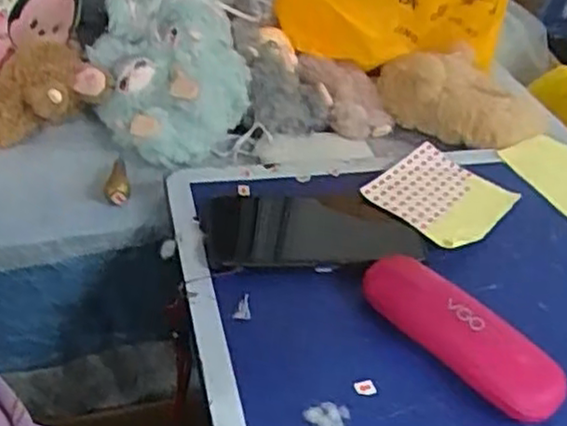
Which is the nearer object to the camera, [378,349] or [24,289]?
[378,349]

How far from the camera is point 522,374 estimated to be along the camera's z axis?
44.4cm

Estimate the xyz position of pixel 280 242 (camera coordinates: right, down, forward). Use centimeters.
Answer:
(-0.2, 2.2, 53.6)

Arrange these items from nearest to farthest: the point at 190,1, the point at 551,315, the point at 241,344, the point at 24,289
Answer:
the point at 241,344 < the point at 551,315 < the point at 24,289 < the point at 190,1

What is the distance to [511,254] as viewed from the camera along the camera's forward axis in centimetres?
55.9

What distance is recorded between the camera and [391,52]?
709 millimetres

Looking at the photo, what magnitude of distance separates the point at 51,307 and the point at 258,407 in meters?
0.25

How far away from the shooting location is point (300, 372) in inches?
17.65

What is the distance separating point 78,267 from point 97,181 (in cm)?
7.8

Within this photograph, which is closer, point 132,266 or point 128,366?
point 132,266

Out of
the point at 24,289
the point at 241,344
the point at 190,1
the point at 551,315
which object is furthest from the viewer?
the point at 190,1

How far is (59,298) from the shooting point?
1.947ft

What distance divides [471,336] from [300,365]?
11.5 cm

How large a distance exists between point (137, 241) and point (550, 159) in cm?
37.9

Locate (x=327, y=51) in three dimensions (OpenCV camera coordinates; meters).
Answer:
(0.045, -0.167, 0.740)

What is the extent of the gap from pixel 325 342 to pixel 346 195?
0.15m

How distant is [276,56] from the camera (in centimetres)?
67.2

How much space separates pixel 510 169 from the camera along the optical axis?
0.63 m

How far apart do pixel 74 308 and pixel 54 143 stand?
0.15m

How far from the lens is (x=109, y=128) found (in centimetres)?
65.4

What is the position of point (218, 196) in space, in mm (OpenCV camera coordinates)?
(-52, -13, 569)

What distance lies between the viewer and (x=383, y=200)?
1.887 ft
